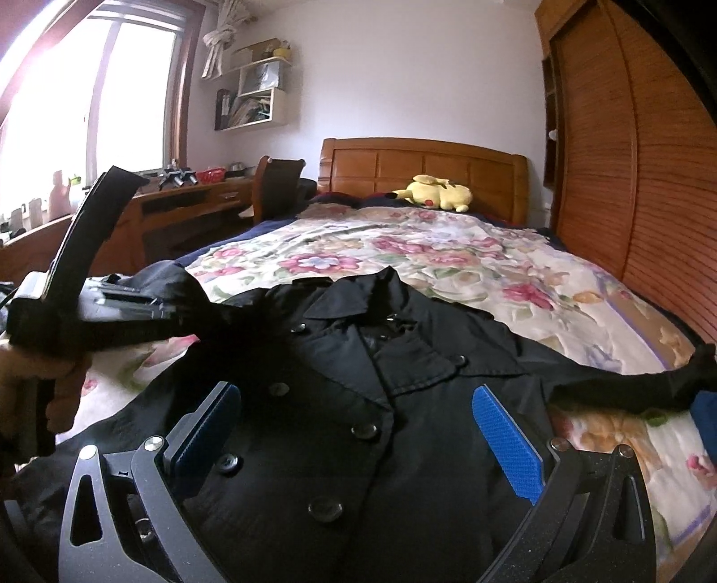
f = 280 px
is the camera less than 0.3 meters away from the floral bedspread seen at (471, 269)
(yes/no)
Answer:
No
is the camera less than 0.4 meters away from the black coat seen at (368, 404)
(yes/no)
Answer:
Yes
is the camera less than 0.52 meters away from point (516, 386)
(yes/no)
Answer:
Yes
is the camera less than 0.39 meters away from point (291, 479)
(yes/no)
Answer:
Yes
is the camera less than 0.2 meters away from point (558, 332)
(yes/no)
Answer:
No
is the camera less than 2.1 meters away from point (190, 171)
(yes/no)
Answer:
Yes
